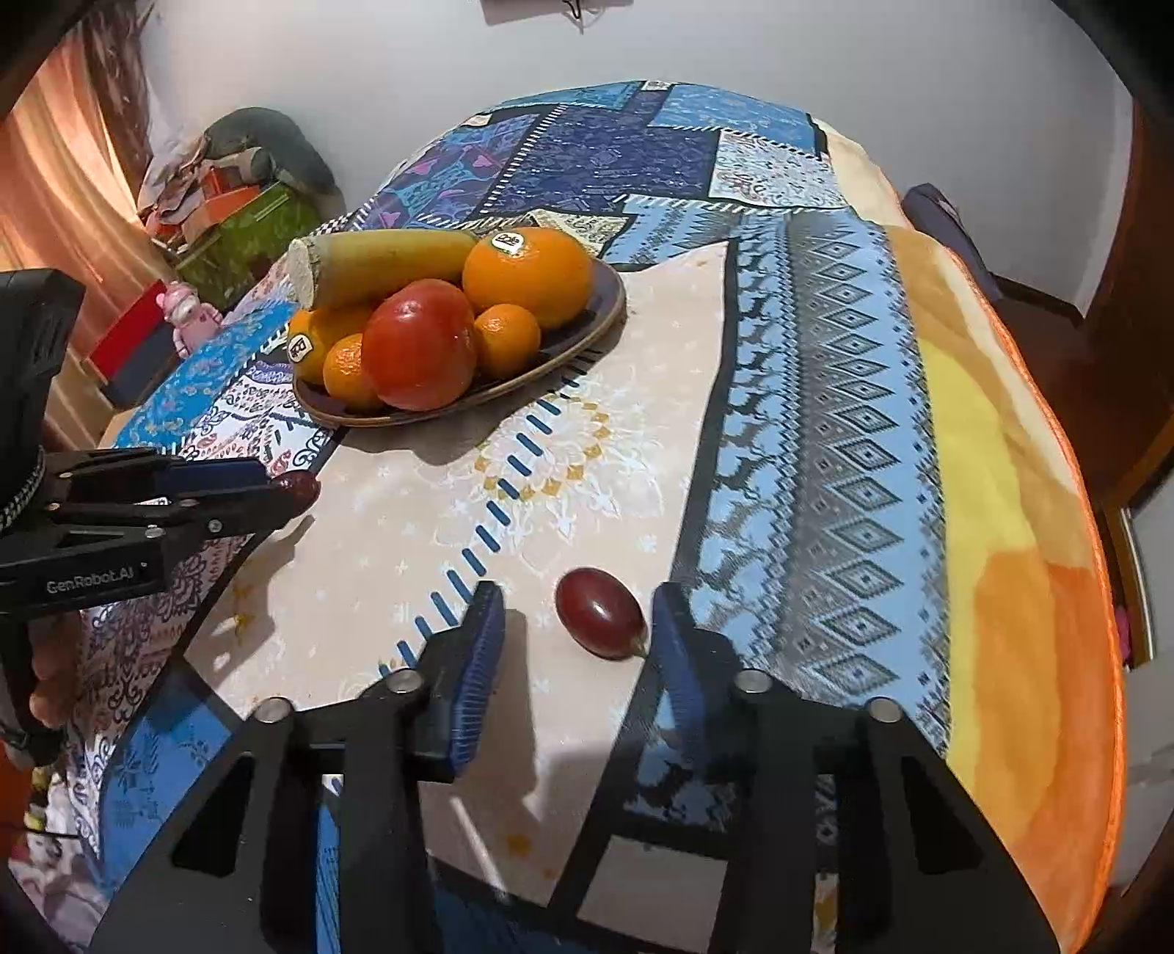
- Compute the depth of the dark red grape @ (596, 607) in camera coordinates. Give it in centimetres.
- About 11.6 cm from the camera.
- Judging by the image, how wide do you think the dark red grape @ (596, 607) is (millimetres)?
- About 19 mm across.
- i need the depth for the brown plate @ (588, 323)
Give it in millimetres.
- Roughly 211 mm.
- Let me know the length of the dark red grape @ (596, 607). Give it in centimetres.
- Probably 2.9 cm.
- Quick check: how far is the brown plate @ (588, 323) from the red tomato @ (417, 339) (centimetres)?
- About 9.3 cm.
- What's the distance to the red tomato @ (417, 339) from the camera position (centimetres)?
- 14.7 cm from the camera.
